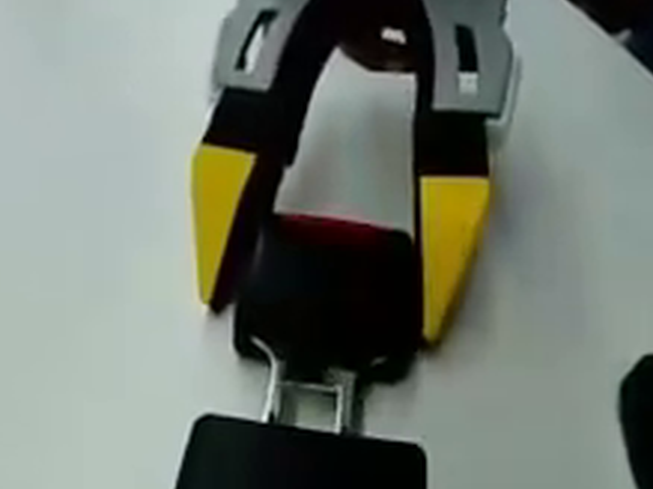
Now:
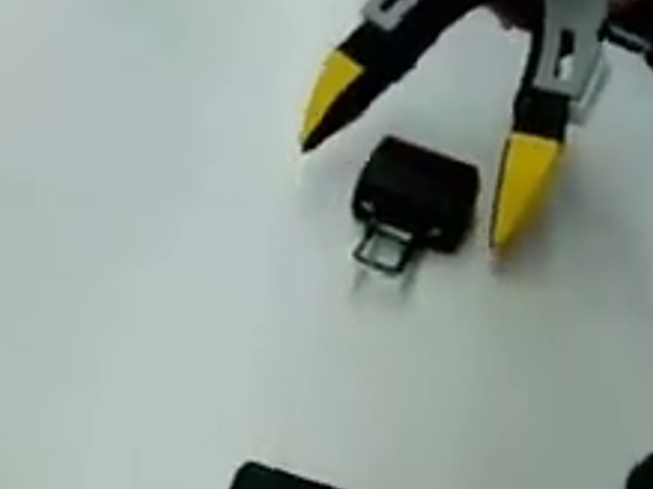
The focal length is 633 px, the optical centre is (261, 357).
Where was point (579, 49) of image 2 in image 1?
moved
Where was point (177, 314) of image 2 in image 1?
[106, 289]
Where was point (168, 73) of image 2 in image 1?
[73, 62]
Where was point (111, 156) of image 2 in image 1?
[22, 148]
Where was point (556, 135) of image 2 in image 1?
moved
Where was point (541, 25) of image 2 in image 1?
moved
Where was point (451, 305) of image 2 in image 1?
hidden
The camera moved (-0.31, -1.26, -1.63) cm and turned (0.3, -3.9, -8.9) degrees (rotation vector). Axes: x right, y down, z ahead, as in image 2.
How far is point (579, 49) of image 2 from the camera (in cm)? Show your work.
Match in image 1: it moved, so can't triangulate
Depth ≈ 22.2 cm
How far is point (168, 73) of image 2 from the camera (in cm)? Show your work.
Match in image 1: (73, 62)
Lens distortion: too large to triangulate
Depth ≈ 36.5 cm
